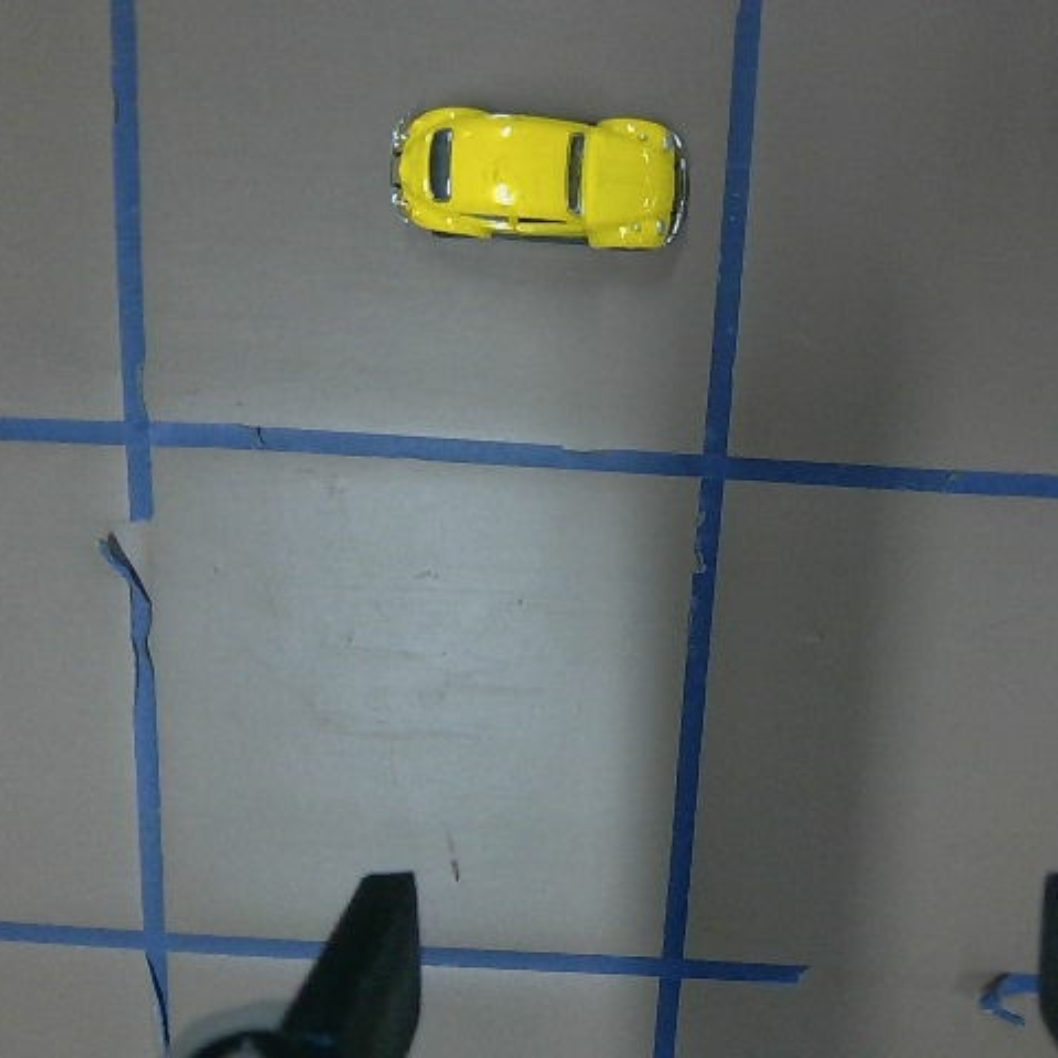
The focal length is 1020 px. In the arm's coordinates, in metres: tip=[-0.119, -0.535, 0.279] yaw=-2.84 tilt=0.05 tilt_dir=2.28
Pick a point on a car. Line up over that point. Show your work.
Car: at (477, 175)
Where the gripper would land: (662, 560)
Gap right in the picture ≈ -0.066 m
Gap up in the picture ≈ 0.156 m
Picture right, in the arm's axes = (cos(yaw), sin(yaw)) = (cos(-2.84), sin(-2.84)) = (-0.955, -0.297)
Picture up, in the arm's axes = (-sin(yaw), cos(yaw)) = (0.297, -0.955)
Move = gap right · picture right + gap up · picture up = -0.066 · (-0.955, -0.297) + 0.156 · (0.297, -0.955) = (0.109, -0.129) m
Goal = tip + move = (-0.119, -0.535) + (0.109, -0.129) = (-0.010, -0.664) m
Length of the move = √(0.109² + (-0.129)²) = 0.169 m
Lined up before moving (within 0.02 m)? 0.169 ≥ 0.02, so no
